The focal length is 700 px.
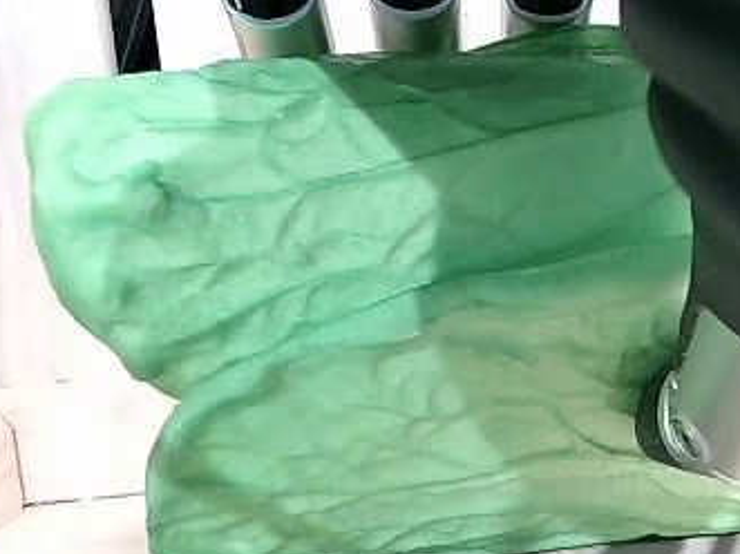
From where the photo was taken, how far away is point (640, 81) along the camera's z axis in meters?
0.102

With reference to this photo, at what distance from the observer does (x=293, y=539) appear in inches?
4.44

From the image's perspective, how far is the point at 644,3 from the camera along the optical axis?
0.206ft

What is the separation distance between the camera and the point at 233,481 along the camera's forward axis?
11.0 cm

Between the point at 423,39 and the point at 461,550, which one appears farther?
the point at 423,39

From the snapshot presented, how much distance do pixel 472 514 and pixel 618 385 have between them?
32mm

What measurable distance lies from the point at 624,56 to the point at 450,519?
0.264ft

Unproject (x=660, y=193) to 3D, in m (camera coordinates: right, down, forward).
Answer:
(0.044, -0.013, 0.101)

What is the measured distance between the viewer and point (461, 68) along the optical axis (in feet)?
0.377

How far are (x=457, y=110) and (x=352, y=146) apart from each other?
0.018 m

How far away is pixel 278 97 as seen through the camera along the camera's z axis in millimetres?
113

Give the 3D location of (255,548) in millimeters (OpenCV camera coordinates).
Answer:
(-17, 43, 112)

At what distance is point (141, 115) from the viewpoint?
114mm

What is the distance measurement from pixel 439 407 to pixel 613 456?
0.099 ft

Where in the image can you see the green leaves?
(425,309)

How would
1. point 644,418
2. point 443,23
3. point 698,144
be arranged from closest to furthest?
point 698,144 → point 644,418 → point 443,23

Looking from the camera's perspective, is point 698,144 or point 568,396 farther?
point 568,396

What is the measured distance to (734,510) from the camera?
106 mm
